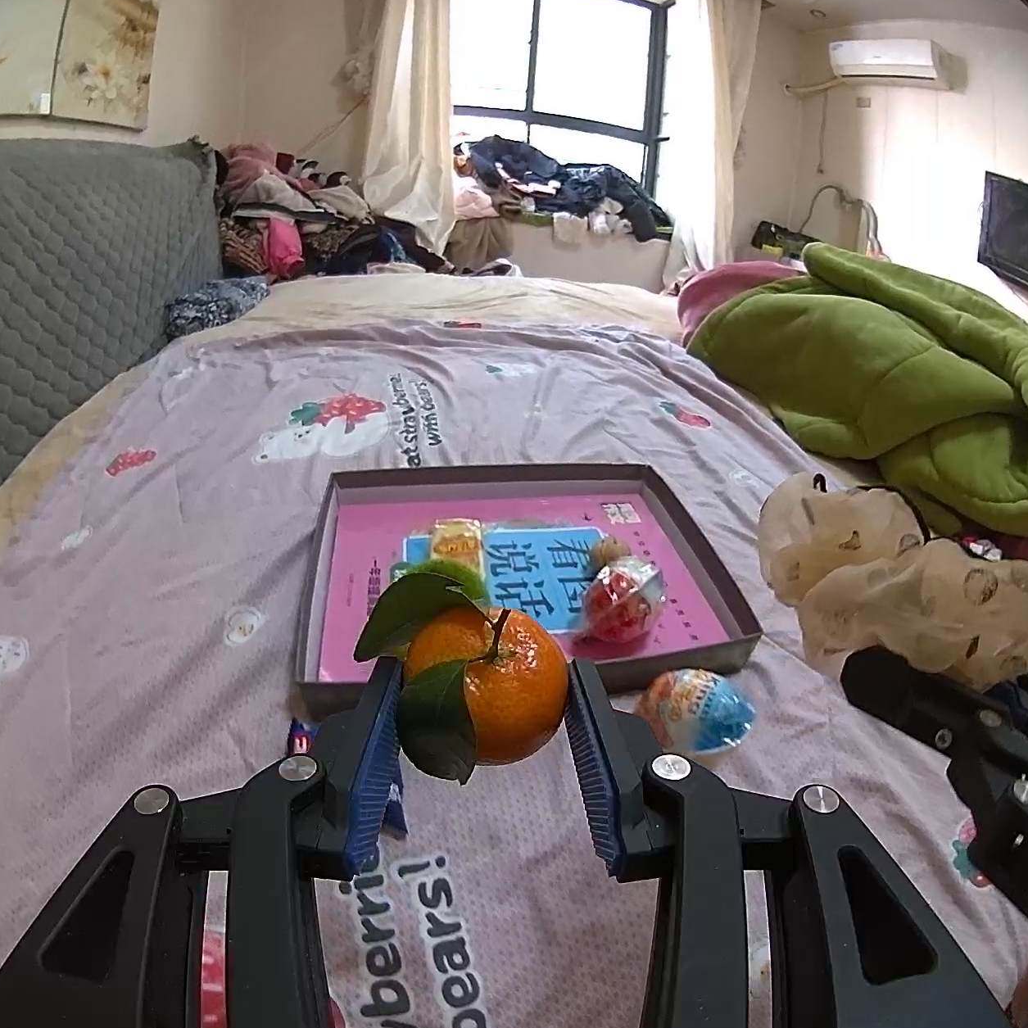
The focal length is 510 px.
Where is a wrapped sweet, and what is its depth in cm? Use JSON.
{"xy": [622, 605], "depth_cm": 30.2}
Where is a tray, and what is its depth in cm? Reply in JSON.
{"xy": [731, 613], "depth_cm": 33.9}
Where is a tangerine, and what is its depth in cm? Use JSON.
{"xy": [489, 694], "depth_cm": 10.0}
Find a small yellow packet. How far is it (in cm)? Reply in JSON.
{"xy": [458, 541], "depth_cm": 36.8}
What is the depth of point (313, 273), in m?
1.545
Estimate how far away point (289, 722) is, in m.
0.269
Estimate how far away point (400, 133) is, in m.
1.766
